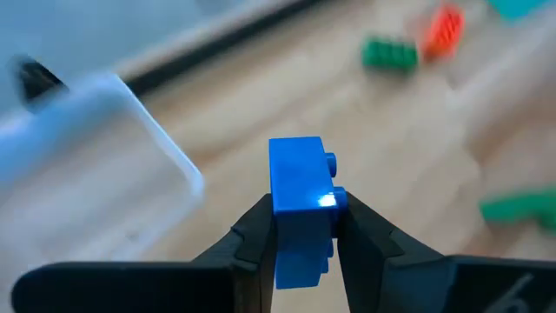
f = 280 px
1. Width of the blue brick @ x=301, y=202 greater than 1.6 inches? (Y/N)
N
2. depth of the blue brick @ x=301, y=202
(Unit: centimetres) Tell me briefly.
From the lens, the blue brick @ x=301, y=202 is about 8.7 centimetres away.
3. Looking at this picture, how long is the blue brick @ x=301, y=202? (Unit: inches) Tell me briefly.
Judging from the image, the blue brick @ x=301, y=202 is about 2.3 inches long.
